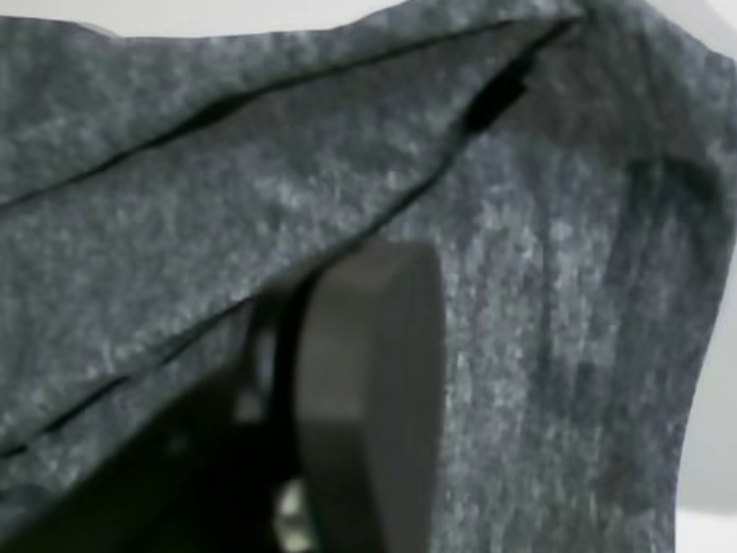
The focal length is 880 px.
Operator: Tell me the distance from the viewpoint to the T-shirt located at (56, 278). (in m) Return JSON.
Robot: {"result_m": 0.282}
Operator: Tell me the distance from the viewpoint to the surface at (409, 202). (in m) Return JSON.
Robot: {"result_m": 0.240}
Operator: Tell me the distance from the viewpoint to the surface at (716, 15). (in m) Return JSON.
Robot: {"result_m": 0.209}
Operator: Tell me the distance from the viewpoint to the surface at (731, 475). (in m) Return JSON.
Robot: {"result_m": 0.197}
Operator: Tell me the distance from the viewpoint to the surface at (708, 326). (in m) Return JSON.
Robot: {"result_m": 0.202}
Operator: Tell me the distance from the viewpoint to the surface at (175, 449). (in m) Return JSON.
Robot: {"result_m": 0.083}
